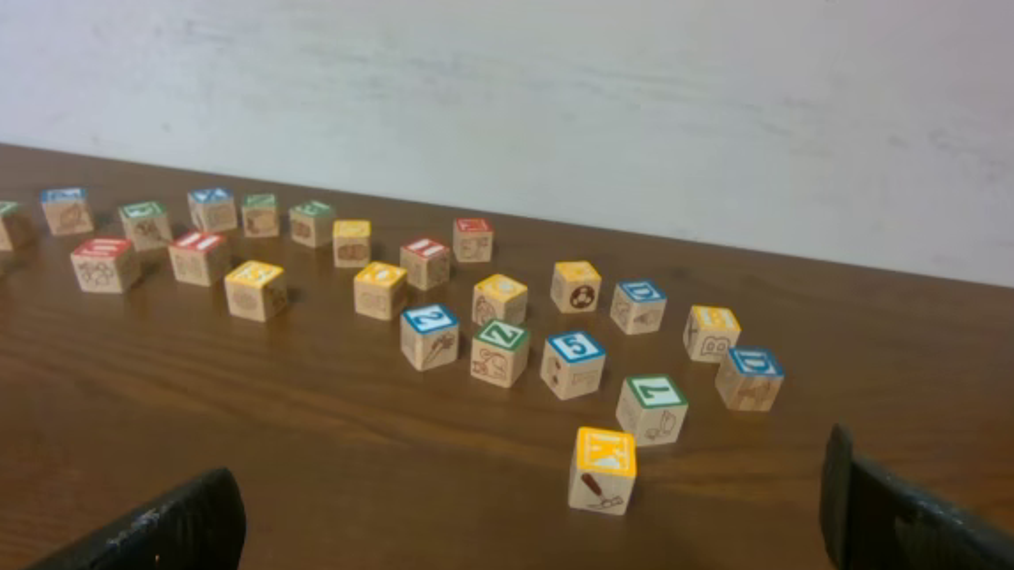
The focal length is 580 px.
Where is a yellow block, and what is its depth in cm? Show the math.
Location: (607, 457)
Endpoints: (577, 448), (633, 456)
Size in pixels = sqrt((633 - 577)**2 + (456 - 448)**2) = 57 px
True size ~ 2.9 cm
Distance = focal length * true size / size in pixels = 580 * 2.9 / 57 = 29.5 cm
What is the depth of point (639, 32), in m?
0.52
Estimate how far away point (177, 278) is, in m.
0.45
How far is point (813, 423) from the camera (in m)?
0.38
